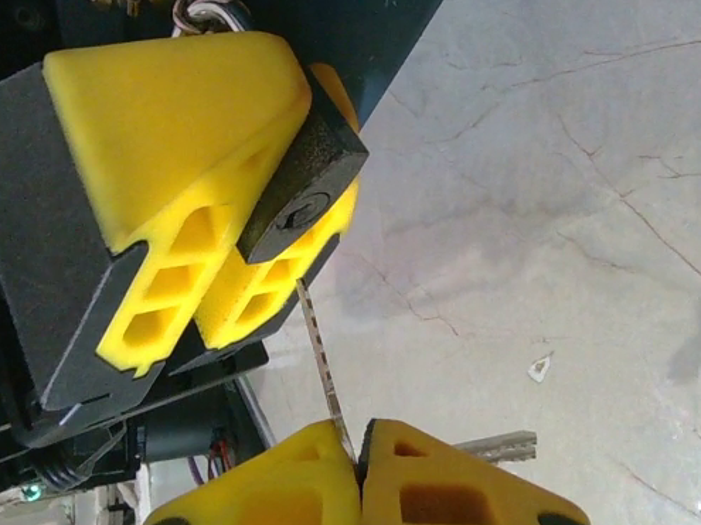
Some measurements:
How much more distant from the viewpoint is the spot at column 358, row 304 than the spot at column 468, row 57, in cm? No need to be exact.
=> 7 cm
What depth does the camera see the spot at column 565, row 0 at, in cm? No need to be exact.
=> 15 cm
What distance separates the spot at column 579, row 78 from the camera, in cm? No need to be exact.
=> 14 cm
Camera distance of the spot at column 562, row 41, in cm? No need to be exact.
=> 15 cm
Based on this photo, what's the distance between the spot at column 599, row 157 and the spot at column 562, row 41, in cm? No need to be exact.
=> 4 cm
